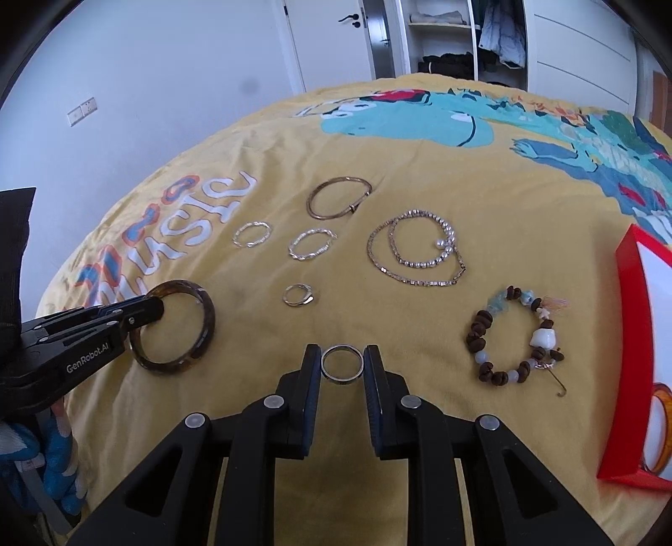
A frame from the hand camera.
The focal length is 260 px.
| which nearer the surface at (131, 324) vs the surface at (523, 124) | The surface at (131, 324). |
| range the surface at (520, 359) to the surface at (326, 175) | 0.27 m. |
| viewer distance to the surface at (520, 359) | 0.12 m. |
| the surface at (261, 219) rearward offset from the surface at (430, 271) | 0.08 m. |
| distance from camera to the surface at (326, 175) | 0.28 m. |
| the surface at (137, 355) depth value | 0.15 m. |
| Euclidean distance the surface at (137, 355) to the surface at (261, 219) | 0.18 m. |
